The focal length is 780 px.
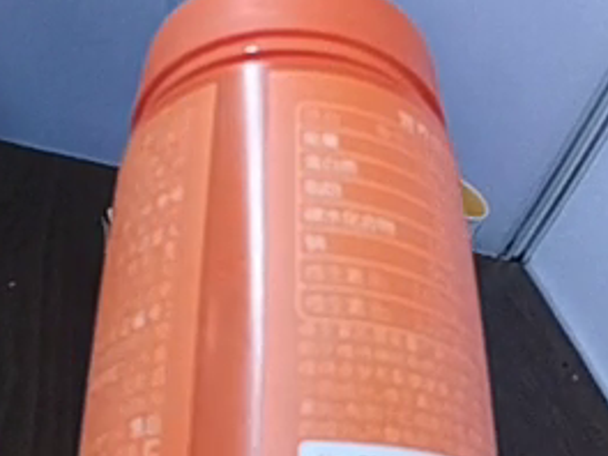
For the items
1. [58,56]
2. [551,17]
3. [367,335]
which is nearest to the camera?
[367,335]

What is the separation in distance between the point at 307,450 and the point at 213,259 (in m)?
0.024

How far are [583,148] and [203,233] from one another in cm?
92.1

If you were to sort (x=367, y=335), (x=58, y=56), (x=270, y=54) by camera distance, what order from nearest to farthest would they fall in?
(x=367, y=335) < (x=270, y=54) < (x=58, y=56)

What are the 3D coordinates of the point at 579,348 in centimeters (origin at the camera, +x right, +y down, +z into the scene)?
(32.0, 13.9, 86.4)

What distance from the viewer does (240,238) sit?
3.29 inches

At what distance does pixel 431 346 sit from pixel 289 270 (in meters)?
0.017

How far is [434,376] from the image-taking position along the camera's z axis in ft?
0.262

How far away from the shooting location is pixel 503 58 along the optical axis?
852 millimetres

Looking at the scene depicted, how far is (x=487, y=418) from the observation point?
0.086 metres

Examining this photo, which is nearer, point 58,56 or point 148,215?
point 148,215

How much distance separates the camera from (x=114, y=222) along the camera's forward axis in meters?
0.102

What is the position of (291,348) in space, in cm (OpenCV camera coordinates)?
(-0.1, 1.2, 7.6)

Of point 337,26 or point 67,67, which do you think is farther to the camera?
point 67,67

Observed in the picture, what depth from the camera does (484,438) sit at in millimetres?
84

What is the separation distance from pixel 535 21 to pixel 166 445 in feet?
2.777

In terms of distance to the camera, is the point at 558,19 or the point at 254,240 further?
the point at 558,19

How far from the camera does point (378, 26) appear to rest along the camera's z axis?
4.22 inches

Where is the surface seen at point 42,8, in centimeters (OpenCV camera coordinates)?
(-24.9, -21.2, 70.1)

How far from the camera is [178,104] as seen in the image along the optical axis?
101 mm

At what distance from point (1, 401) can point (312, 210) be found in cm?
44.0

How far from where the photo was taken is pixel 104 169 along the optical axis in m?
0.740

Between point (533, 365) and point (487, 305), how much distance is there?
0.090 meters
